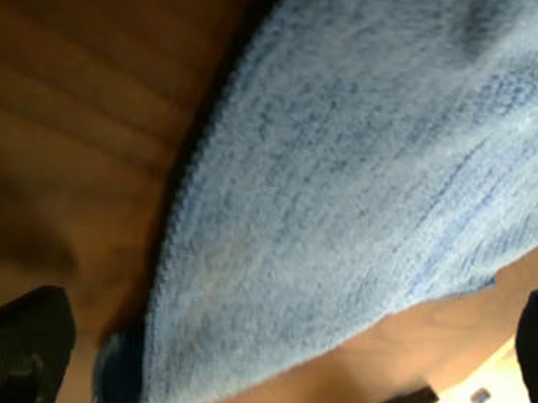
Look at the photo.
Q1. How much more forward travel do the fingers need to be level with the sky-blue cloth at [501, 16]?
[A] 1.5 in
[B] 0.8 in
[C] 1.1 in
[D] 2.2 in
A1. D

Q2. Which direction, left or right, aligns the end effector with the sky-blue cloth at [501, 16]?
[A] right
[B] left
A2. A

